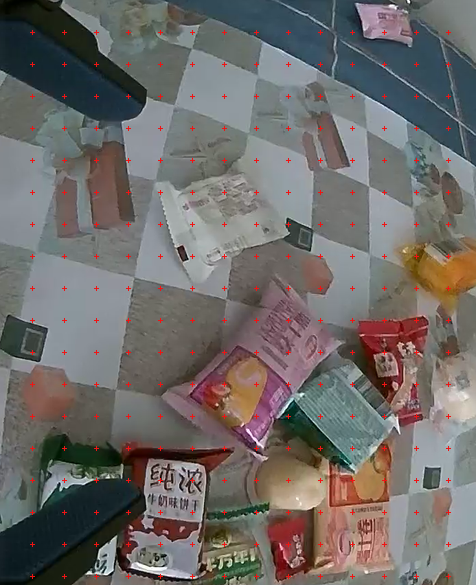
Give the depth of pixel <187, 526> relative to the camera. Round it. It's roughly 0.19 meters from the lens.
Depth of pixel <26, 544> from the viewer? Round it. I'd say 0.07 meters.
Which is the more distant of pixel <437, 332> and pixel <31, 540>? Pixel <437, 332> is deeper.
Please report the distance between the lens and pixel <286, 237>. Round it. The depth is 0.31 meters.
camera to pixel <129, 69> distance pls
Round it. The camera is 0.28 meters from pixel <129, 69>.
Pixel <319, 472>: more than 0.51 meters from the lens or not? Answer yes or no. no
